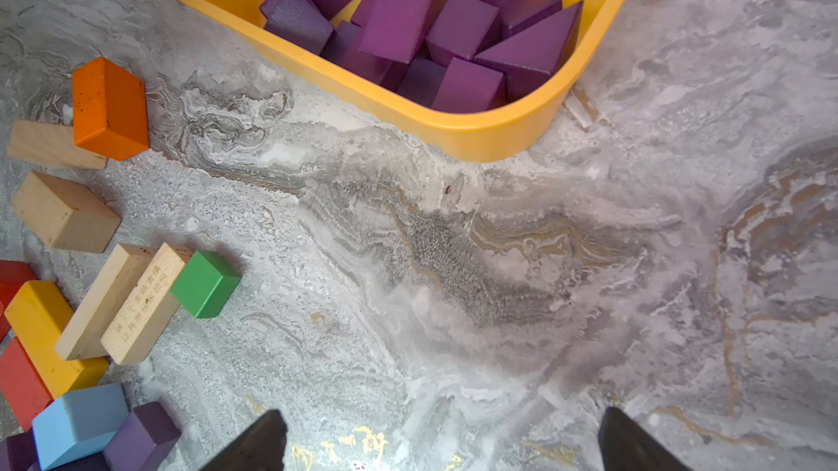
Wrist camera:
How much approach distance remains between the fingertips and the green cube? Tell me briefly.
Approx. 104 millimetres.
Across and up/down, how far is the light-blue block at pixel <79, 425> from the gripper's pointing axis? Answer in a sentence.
In the gripper's own frame, pointing the fingers straight at the light-blue block at pixel <79, 425> calls for a shift of 213 millimetres left and 86 millimetres down.
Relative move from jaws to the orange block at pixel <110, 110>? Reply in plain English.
234 millimetres left, 67 millimetres up and 179 millimetres forward in the hand's frame.
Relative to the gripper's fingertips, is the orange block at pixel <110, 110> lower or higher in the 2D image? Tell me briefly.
In the 2D image, the orange block at pixel <110, 110> appears higher than the gripper's fingertips.
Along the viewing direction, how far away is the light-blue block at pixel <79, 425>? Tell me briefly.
190 millimetres, roughly.
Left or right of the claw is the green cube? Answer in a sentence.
I'd say left.
